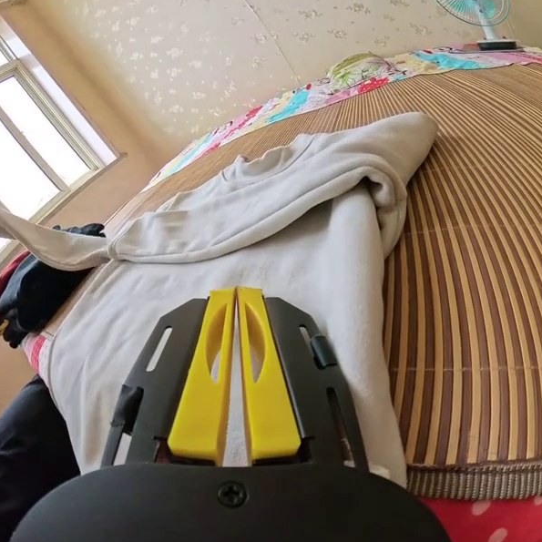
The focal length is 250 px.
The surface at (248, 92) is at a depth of 165 centimetres.
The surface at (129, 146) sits 205 centimetres from the camera.
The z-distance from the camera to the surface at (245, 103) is 172 centimetres.
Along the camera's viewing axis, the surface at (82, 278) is 64 centimetres out.
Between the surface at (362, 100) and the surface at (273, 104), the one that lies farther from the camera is the surface at (273, 104).
